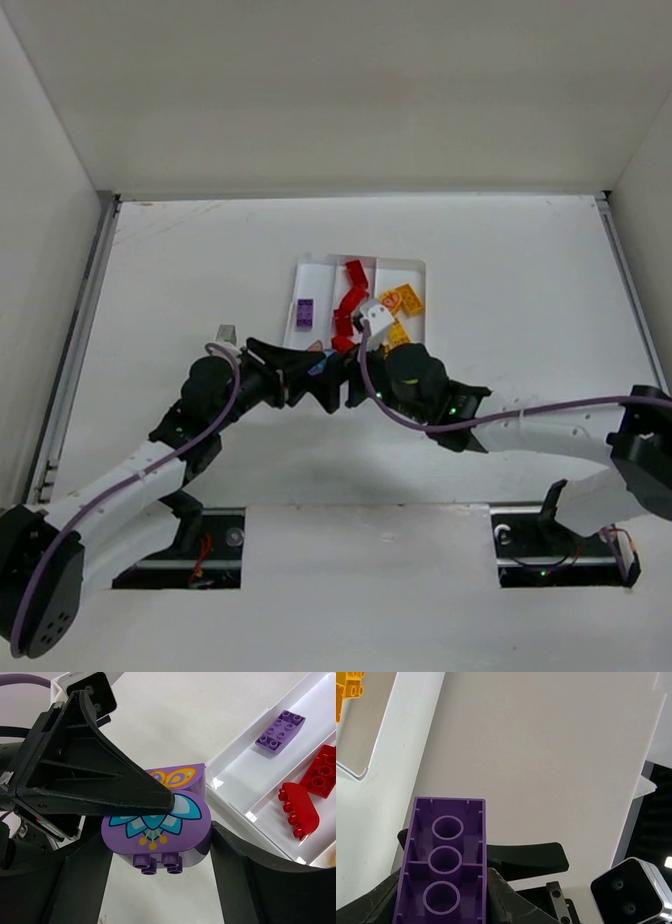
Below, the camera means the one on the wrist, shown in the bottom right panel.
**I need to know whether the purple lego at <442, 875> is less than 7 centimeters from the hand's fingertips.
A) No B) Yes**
B)

